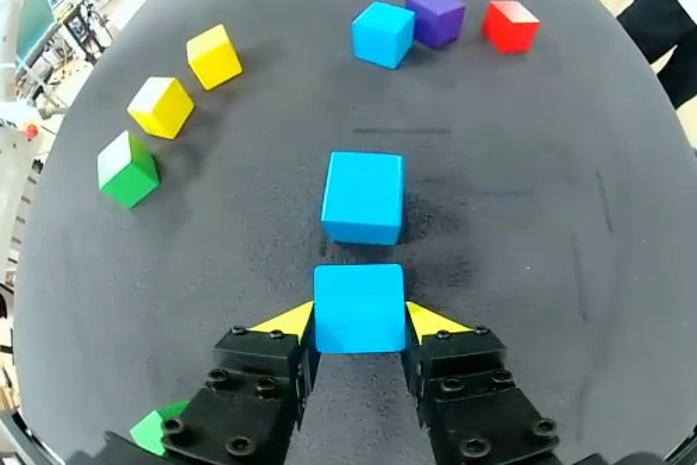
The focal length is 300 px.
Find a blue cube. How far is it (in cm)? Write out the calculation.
Position in the image: (359, 299)
Opposite edges: (314, 308), (404, 308)
Size in the image = 404 - 314 = 90 px
Physical size: about 3.0 cm
Distance from the camera = focal length * physical size / size in the image = 300 * 3.0 / 90 = 10.0 cm
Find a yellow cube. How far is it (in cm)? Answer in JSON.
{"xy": [214, 62], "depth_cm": 16.2}
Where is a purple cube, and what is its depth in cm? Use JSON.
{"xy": [437, 10], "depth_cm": 16.1}
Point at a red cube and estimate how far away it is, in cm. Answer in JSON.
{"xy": [511, 27], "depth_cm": 16.4}
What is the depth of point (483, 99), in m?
0.166
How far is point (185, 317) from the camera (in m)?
0.119
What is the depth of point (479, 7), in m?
0.212
